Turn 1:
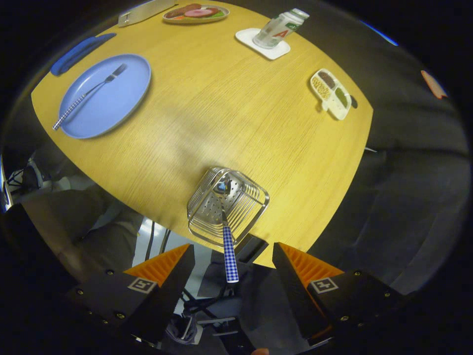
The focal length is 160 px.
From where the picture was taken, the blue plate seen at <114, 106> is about 190 millimetres away.
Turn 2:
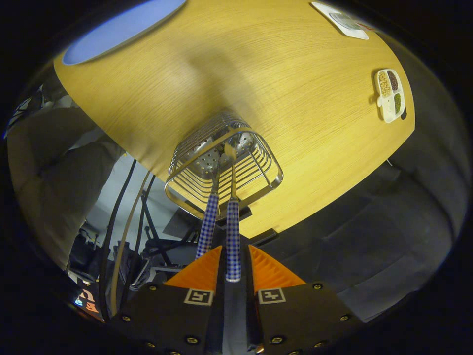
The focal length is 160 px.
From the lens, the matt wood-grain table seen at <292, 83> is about 168 millimetres away.
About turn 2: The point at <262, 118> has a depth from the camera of 196 millimetres.
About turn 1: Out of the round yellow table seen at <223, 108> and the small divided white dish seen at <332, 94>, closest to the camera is the round yellow table.
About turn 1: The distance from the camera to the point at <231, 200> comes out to 270 millimetres.
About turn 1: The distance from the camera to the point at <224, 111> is 256 millimetres.
